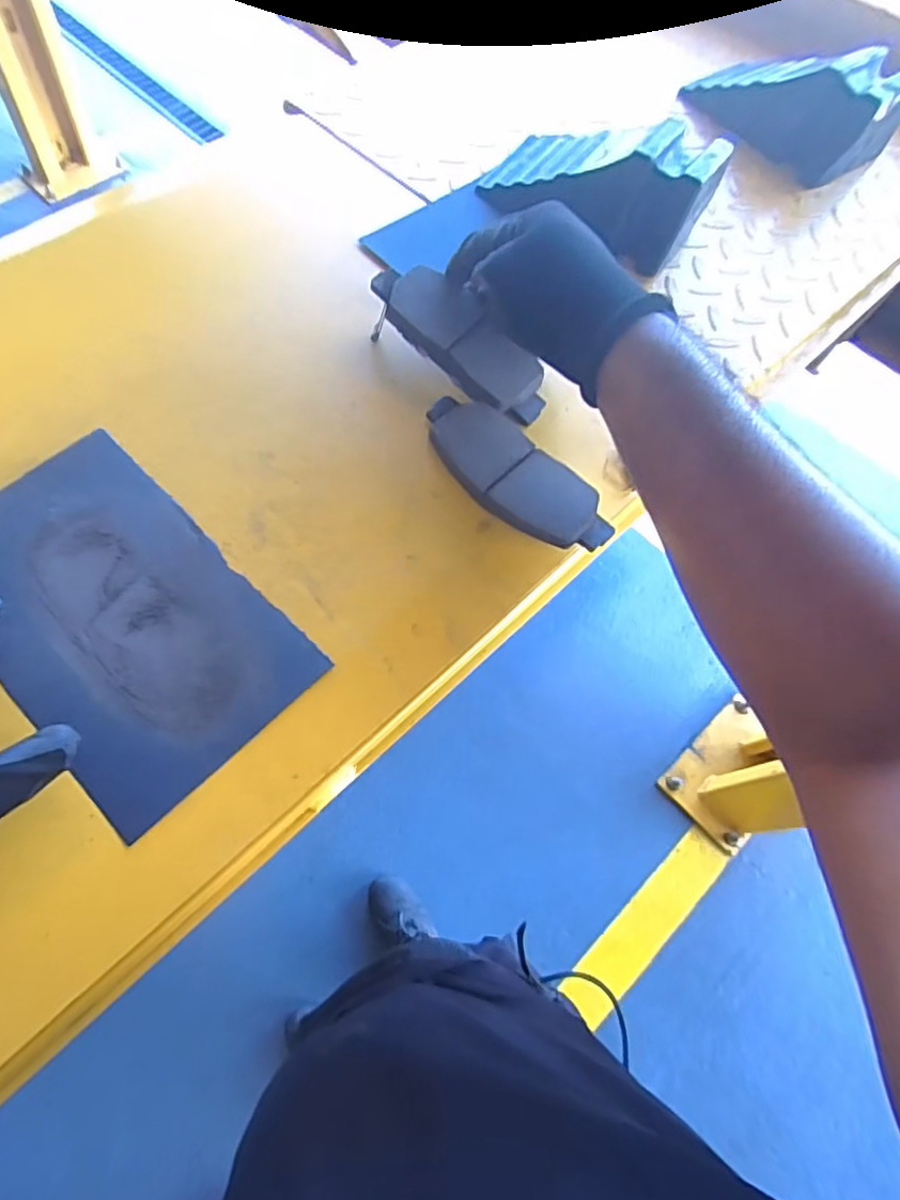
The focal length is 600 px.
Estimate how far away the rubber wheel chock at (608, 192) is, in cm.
49.3
